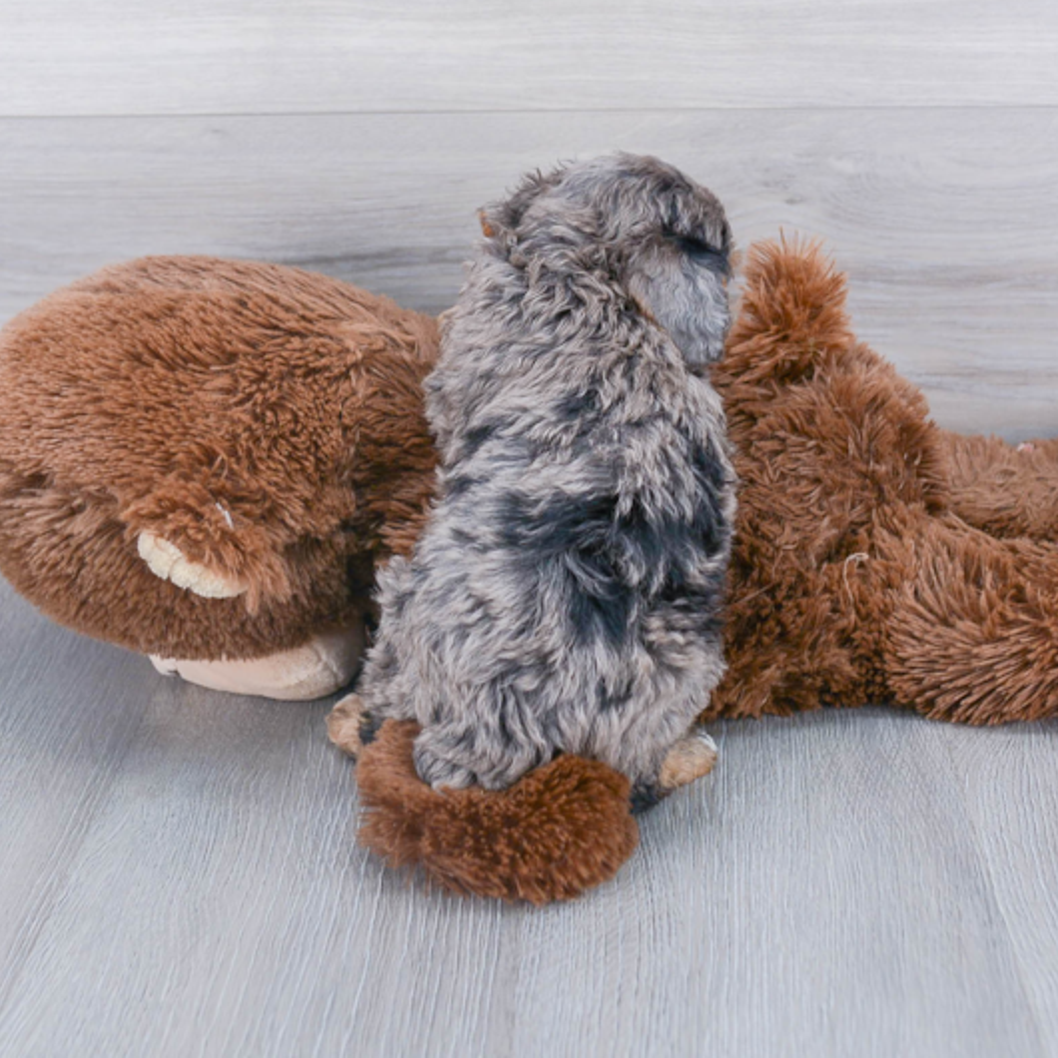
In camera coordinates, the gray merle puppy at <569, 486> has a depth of 23 inches.
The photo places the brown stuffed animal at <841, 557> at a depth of 27 inches.
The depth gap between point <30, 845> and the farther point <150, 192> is 5 inches.
